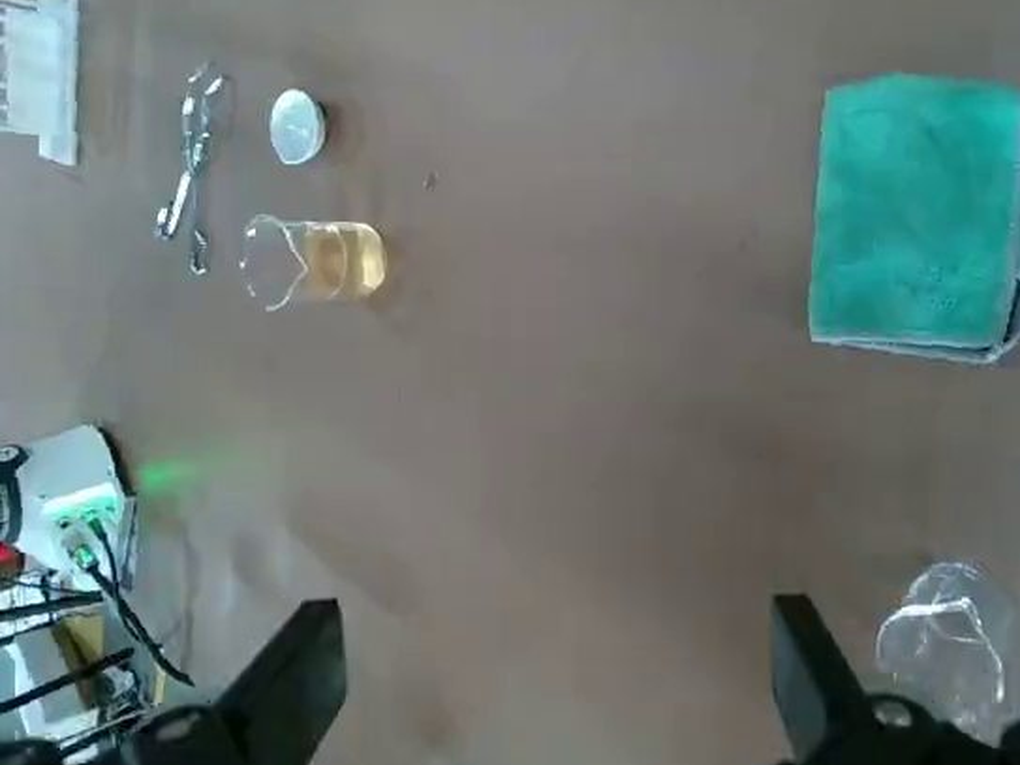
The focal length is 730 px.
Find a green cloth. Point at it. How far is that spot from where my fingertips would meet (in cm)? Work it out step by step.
Where the fingertips would meet: pixel (563, 600), depth ≈ 15.6 cm
Green cloth: pixel (932, 164), depth ≈ 38.3 cm
Forward = object depth - fingertip depth = 38.3 - 15.6 = 22.7 cm
Right of the fingertips ≈ 18.2 cm
Down from the fingertips ≈ -15.0 cm
Total distance = √(forward² + right² + down²) = √(22.7² + 18.2² + (-15.0)²) = 32.7 cm
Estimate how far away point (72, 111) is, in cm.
96.9
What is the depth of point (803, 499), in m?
0.47
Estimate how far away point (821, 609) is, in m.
0.47
